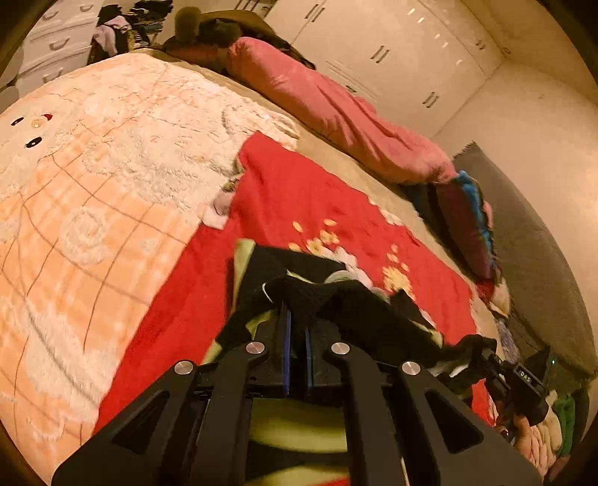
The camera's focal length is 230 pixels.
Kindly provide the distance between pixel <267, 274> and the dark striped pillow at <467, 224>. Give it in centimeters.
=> 82.4 cm
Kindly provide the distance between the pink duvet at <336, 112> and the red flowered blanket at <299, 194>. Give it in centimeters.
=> 45.6 cm
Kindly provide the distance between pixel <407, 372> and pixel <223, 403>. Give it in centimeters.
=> 5.9 cm
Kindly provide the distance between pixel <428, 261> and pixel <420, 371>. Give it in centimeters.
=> 57.8 cm
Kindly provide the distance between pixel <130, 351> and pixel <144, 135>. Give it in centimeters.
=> 30.9 cm
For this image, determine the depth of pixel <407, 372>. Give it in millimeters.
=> 62 mm
